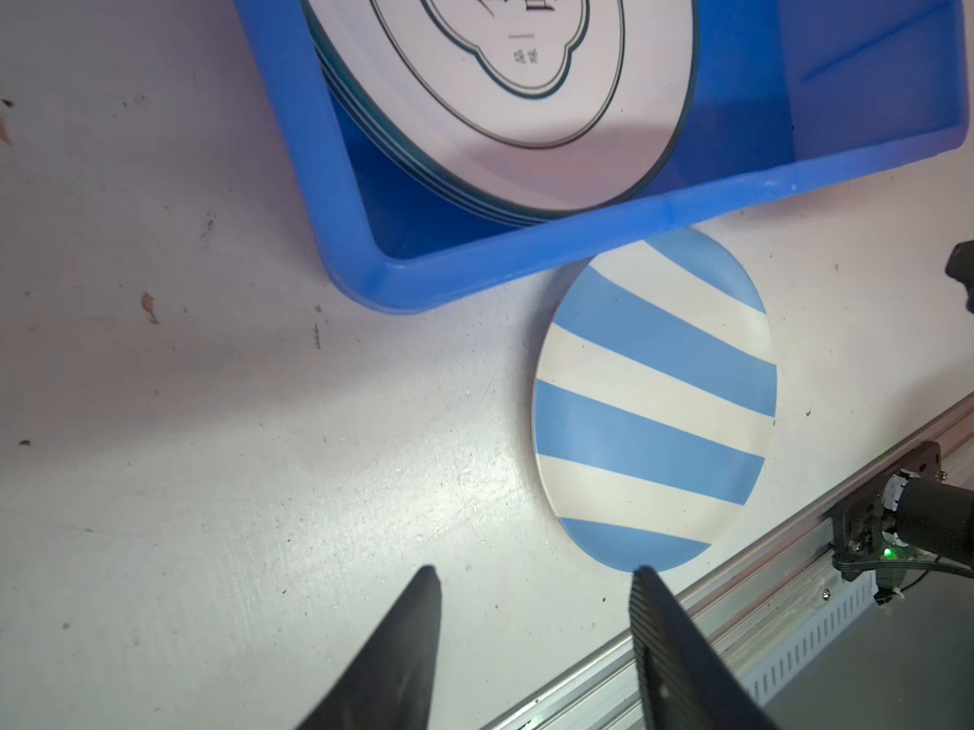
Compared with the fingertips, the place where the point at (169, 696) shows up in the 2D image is lower.
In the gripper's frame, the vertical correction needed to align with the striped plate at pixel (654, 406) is 54 mm down.
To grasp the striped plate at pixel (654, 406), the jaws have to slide right.
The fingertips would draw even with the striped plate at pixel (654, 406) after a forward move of 159 mm.
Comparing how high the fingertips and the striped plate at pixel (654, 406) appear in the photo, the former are lower.
